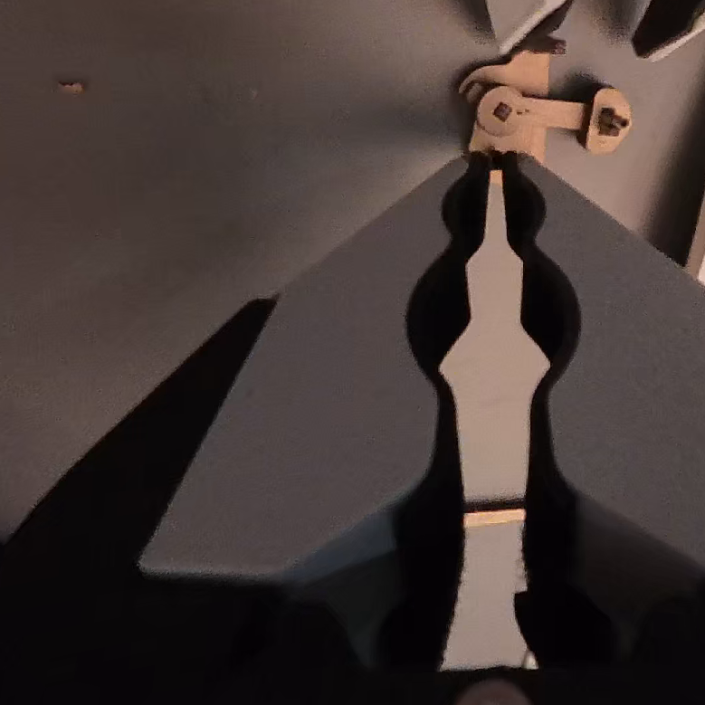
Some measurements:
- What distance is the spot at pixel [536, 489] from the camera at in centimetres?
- About 8.0 centimeters.
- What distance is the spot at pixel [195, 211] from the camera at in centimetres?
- About 15.3 centimeters.
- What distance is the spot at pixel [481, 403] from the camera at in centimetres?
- About 18.8 centimeters.
